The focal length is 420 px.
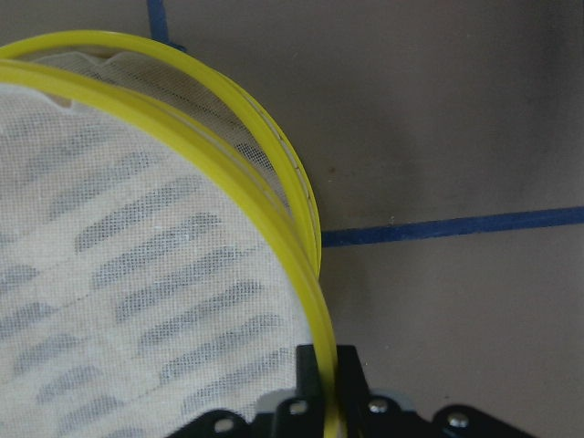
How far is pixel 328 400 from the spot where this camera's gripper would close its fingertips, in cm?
2.0

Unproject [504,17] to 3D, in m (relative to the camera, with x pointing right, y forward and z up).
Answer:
(0.116, 0.233, 0.111)

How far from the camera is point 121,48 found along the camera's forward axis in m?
0.195

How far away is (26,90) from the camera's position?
0.507 ft

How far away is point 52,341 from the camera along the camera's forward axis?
7.11 inches

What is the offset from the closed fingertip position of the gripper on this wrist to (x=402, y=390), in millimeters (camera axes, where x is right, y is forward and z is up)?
(58, 110, -51)

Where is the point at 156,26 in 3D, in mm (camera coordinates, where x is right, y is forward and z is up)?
(-80, 245, 112)

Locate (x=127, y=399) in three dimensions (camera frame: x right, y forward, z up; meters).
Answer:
(-0.072, 0.183, -0.078)

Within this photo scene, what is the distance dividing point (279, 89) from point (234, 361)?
0.153 m

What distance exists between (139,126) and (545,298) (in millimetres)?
249

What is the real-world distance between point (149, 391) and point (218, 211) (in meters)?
0.086

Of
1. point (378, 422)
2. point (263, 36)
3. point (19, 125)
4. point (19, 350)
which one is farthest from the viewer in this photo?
point (263, 36)

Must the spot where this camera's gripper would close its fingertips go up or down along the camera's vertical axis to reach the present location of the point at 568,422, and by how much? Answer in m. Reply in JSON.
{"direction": "down", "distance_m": 0.072}

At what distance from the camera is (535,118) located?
24.0 cm

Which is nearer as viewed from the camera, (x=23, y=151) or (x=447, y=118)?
(x=23, y=151)

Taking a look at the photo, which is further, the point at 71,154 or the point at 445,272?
the point at 445,272

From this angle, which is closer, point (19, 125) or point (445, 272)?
point (19, 125)

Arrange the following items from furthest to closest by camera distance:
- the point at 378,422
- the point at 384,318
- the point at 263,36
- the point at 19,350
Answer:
the point at 384,318 → the point at 263,36 → the point at 19,350 → the point at 378,422

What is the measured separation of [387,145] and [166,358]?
0.164m

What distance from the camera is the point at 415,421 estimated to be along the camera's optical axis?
11.0 centimetres

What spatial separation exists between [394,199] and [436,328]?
85 millimetres

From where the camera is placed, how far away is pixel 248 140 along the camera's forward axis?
0.185 meters

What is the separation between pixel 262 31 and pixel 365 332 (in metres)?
0.191

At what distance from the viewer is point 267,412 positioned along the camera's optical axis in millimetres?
119

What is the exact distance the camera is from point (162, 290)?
17.4 centimetres

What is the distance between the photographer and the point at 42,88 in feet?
0.409

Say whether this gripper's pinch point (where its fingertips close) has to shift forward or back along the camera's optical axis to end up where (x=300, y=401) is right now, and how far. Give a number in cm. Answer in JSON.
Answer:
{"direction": "back", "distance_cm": 4.5}
